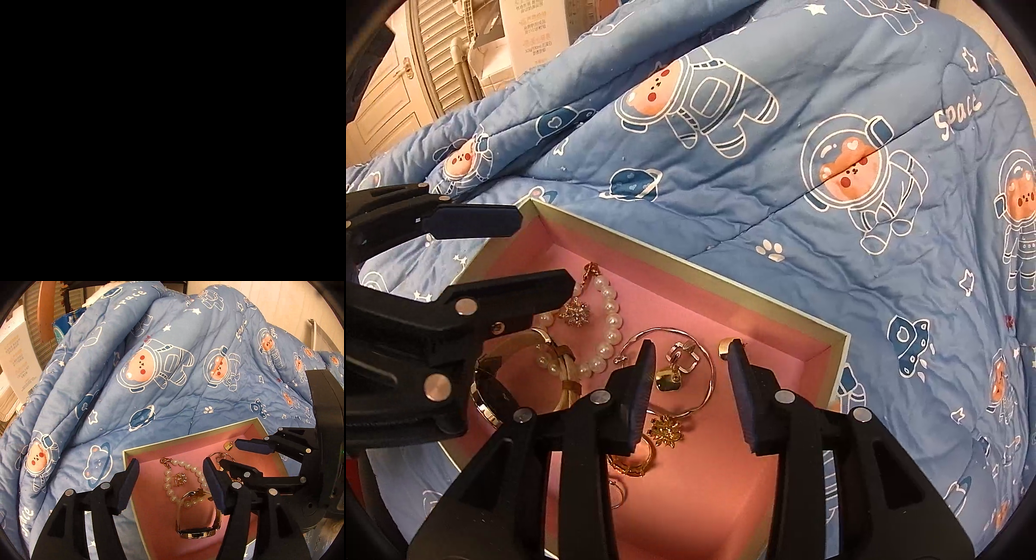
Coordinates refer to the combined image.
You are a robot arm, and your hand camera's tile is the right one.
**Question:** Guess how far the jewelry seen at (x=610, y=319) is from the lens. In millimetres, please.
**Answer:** 150

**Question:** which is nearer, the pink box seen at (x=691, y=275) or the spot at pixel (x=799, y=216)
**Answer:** pink box seen at (x=691, y=275)

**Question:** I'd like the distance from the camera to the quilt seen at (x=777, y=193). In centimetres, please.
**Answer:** 17.3

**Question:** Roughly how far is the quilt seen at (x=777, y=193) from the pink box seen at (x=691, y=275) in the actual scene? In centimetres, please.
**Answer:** 9.7

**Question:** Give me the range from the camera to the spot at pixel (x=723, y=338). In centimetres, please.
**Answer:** 15.1

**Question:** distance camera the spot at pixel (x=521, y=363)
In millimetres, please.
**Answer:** 135

